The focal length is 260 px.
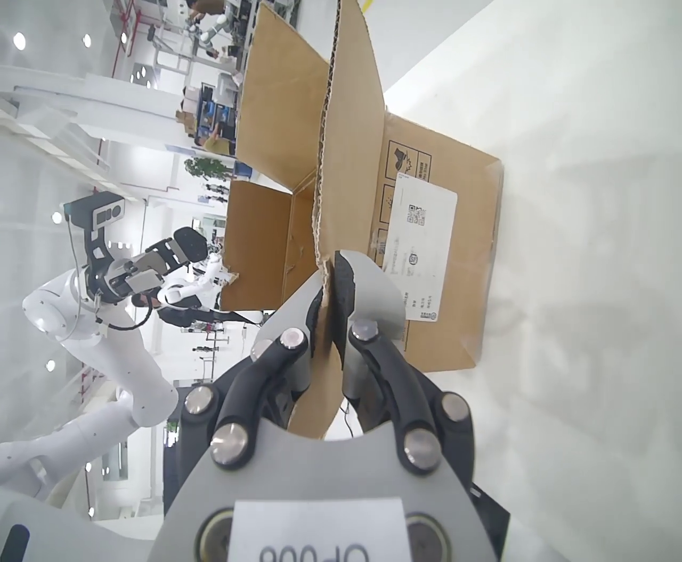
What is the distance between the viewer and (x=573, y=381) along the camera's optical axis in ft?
0.66

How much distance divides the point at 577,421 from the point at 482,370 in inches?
3.72

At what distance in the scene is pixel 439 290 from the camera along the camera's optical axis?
0.821ft

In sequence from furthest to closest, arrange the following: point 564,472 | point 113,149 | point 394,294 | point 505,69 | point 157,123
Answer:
point 113,149 > point 157,123 > point 505,69 > point 564,472 > point 394,294

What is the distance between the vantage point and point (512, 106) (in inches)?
10.47

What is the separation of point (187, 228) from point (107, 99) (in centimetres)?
613.6

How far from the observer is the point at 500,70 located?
28.0 cm

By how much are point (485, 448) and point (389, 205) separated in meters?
0.28

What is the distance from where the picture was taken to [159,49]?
4.52 metres

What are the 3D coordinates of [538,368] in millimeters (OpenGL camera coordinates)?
(194, -95, -227)

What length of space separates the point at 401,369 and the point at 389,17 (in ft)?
7.83

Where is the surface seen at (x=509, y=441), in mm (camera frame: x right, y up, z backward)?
(179, -177, -242)

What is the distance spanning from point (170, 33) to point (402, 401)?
698.3cm

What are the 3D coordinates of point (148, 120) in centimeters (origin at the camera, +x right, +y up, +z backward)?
(-346.8, 278.3, -456.6)

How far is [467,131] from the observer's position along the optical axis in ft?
1.05

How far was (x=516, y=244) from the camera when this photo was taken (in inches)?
10.15

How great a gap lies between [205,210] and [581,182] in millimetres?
7590

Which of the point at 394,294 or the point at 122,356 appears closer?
the point at 394,294

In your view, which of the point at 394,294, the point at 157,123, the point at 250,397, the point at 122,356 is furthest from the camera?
the point at 157,123

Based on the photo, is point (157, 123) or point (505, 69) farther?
point (157, 123)

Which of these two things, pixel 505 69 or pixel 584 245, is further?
pixel 505 69

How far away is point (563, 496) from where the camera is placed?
19.0 centimetres

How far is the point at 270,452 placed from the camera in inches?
2.14
